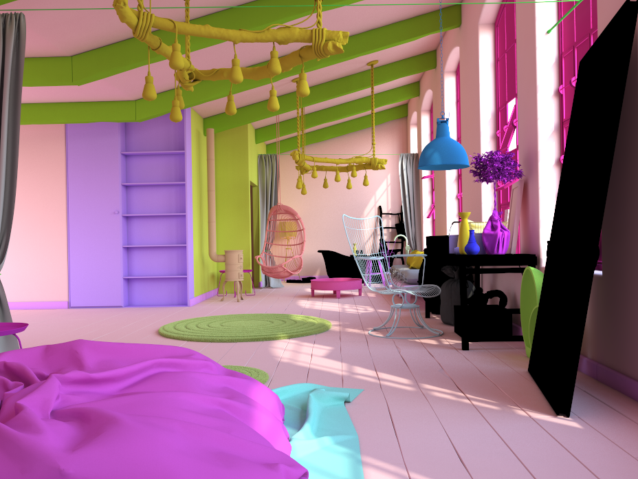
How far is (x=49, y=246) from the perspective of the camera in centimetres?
920

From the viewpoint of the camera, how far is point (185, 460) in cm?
185

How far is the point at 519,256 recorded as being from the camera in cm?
528

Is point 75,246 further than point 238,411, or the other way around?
point 75,246

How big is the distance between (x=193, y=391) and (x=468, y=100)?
20.9ft

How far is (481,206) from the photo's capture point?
7337 millimetres

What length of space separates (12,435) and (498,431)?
7.36ft

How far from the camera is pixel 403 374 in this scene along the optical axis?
4362 millimetres

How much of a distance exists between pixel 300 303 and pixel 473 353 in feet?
14.7

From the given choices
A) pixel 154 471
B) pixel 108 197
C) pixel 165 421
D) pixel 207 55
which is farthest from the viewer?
pixel 108 197

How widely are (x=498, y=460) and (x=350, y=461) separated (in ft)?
2.12

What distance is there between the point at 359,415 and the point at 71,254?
277 inches

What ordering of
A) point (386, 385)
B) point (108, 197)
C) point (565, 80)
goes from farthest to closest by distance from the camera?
1. point (108, 197)
2. point (565, 80)
3. point (386, 385)

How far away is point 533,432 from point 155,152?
7.43m

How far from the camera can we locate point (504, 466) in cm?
259

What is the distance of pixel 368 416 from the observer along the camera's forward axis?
3351mm

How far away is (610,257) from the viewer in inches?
154

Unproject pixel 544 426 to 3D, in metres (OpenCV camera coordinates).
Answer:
(1.15, 0.95, 3.13)

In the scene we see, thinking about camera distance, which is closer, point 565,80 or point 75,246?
point 565,80

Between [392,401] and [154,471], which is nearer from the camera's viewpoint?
[154,471]

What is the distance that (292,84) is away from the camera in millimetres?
9882

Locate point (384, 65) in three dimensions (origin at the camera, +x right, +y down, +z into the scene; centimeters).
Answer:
(111, -294, 1029)

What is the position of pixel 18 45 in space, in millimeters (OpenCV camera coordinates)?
(-2340, -1511, 4720)
